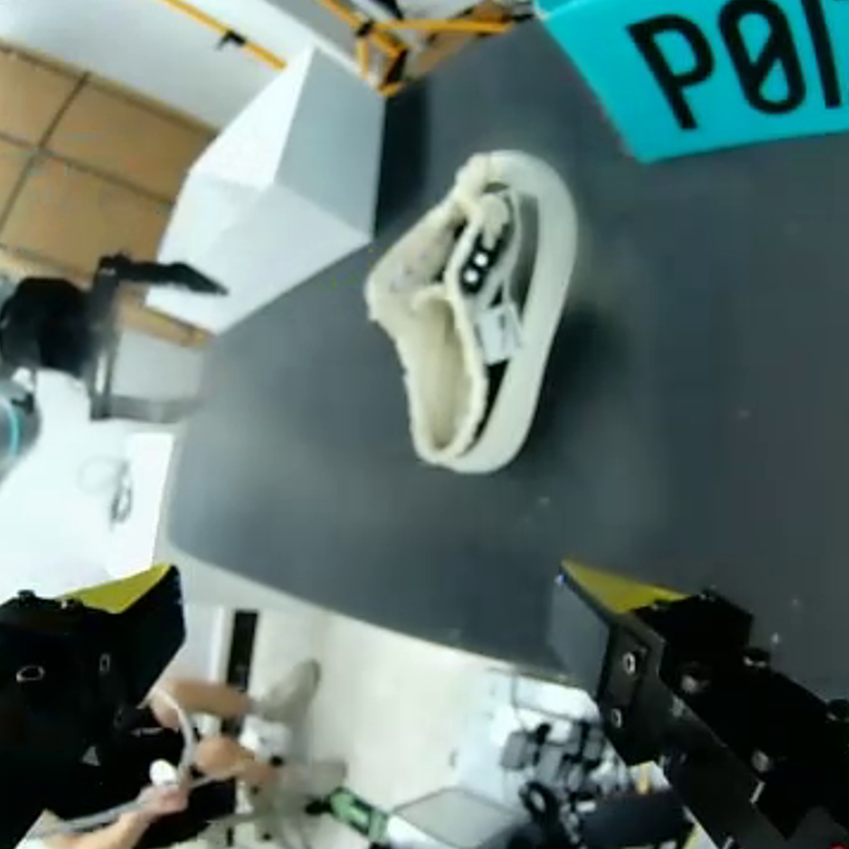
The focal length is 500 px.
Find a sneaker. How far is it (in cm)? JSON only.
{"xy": [467, 296], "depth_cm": 30.9}
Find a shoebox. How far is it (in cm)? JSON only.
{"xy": [714, 36], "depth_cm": 18.6}
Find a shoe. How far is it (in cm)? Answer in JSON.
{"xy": [286, 702], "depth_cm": 145.5}
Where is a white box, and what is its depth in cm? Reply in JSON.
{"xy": [281, 196], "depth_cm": 50.1}
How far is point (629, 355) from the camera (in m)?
0.302
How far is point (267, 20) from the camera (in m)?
1.767
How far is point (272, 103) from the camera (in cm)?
65.4
